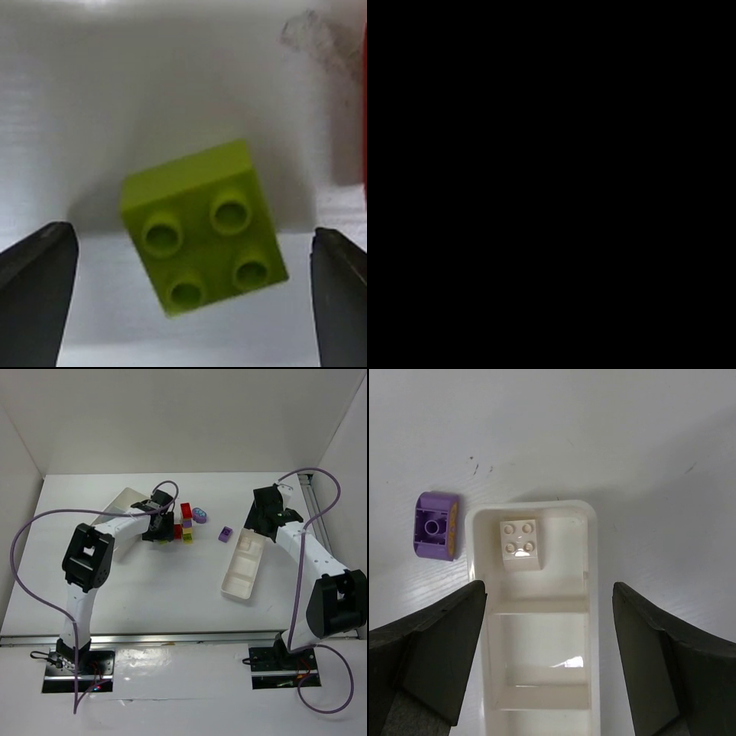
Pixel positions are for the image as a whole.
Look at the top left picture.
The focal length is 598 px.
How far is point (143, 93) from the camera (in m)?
0.142
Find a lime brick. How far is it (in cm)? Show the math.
Position in the image: (204, 225)
Edges: (177, 159), (223, 298)
Span in the image = sqrt((223 - 177)^2 + (298 - 159)^2) = 146 px
Physical span: about 3.5 cm
Depth = focal length * physical span / span in the image = 598 * 3.5 / 146 = 14.3 cm
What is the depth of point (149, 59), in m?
0.139
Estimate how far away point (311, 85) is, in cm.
14.3
